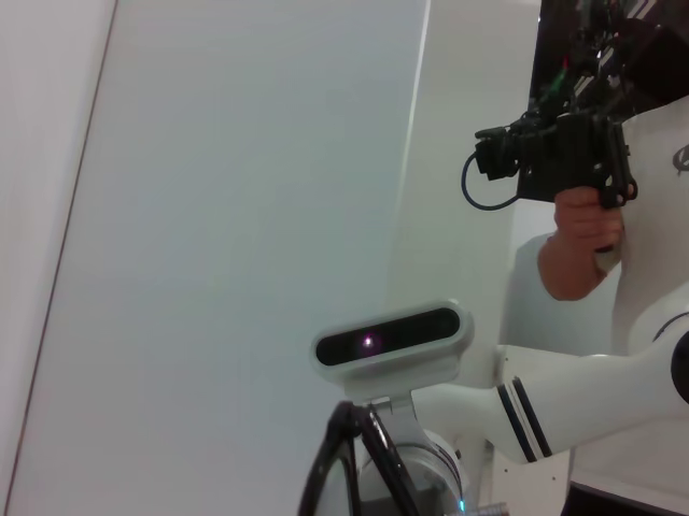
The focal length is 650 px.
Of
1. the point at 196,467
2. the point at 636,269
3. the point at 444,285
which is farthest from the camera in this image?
the point at 444,285

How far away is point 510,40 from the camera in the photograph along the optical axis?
1.944 metres

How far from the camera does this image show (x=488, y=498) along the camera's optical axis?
5.356ft

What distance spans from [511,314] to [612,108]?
1.067 m

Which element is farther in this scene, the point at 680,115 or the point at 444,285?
the point at 444,285

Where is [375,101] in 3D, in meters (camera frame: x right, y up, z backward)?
(0.047, 0.200, -0.816)

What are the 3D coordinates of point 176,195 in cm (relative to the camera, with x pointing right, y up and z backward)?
(-19.8, 8.2, -80.6)

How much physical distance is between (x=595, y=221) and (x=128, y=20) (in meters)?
0.615

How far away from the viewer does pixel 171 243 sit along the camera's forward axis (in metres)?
0.797

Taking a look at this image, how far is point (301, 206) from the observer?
2.627 ft

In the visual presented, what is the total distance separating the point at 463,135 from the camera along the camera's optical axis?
1898mm

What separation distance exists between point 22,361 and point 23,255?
0.414 feet

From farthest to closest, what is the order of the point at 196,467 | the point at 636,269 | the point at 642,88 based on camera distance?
the point at 642,88, the point at 636,269, the point at 196,467

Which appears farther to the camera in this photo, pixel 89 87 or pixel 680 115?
pixel 680 115

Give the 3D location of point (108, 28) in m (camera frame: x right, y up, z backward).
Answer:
(-0.288, 0.295, -0.834)

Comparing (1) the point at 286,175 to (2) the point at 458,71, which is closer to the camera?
(1) the point at 286,175

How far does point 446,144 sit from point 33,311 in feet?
4.488

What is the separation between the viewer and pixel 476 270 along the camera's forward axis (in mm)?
1838

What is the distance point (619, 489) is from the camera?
865mm

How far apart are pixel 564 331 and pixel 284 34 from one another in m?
1.541

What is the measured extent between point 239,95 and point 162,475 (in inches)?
18.35

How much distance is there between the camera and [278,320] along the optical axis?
2.570ft

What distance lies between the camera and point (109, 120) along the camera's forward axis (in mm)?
820
